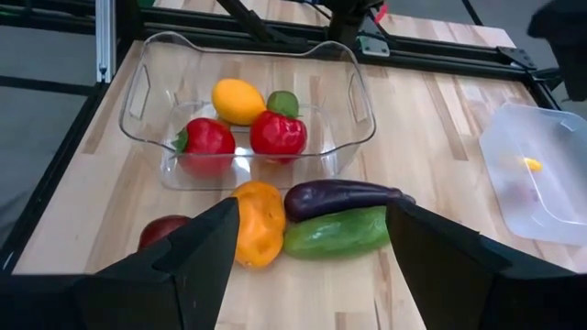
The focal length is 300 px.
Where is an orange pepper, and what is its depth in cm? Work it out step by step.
Location: (258, 223)
Edges: (257, 182), (262, 267)
Apparent size = √((262 − 257)² + (267 − 182)²) = 85 px
Actual size ≈ 8.6 cm
Distance = focal length × actual size ÷ apparent size = 300 × 8.6 ÷ 85 = 30.4 cm
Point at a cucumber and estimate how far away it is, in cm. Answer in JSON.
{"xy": [335, 232], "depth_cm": 31.5}
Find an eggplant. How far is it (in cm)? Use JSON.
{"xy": [339, 194], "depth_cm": 34.2}
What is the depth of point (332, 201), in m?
0.337
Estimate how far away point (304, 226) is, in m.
0.319
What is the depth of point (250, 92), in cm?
39.0
